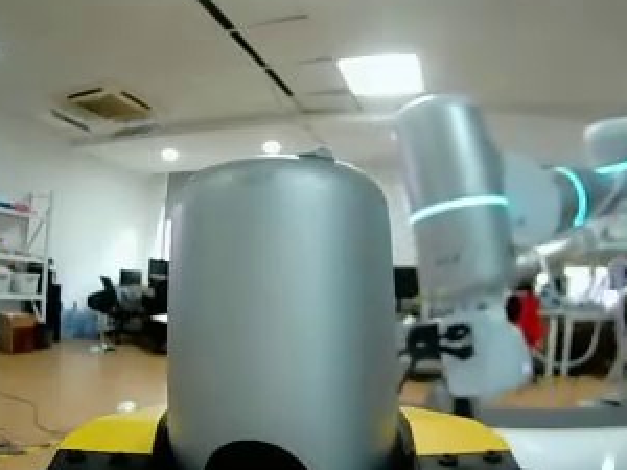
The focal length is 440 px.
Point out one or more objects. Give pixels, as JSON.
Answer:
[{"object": "probe", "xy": [283, 335]}]

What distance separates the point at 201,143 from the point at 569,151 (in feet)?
13.951

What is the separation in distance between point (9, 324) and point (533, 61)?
5.193m

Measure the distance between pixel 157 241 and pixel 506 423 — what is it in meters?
5.939

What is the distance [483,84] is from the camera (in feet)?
10.991

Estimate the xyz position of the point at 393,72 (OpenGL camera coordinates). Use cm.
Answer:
(64.5, 128.2, -329.4)

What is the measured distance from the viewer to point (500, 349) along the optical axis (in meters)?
0.355

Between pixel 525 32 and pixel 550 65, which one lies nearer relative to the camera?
pixel 525 32

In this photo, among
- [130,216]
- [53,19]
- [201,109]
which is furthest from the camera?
[130,216]

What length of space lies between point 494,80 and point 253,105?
7.307 feet

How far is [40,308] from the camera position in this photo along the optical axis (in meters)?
4.264

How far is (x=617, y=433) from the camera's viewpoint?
54.2cm

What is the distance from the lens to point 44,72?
3.161 m

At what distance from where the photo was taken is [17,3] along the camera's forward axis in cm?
214.9

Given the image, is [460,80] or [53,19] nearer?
[53,19]

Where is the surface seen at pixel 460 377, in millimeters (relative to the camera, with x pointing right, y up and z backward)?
(130, -125, -360)

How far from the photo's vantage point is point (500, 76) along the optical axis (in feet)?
10.447

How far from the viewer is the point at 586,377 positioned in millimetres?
3769
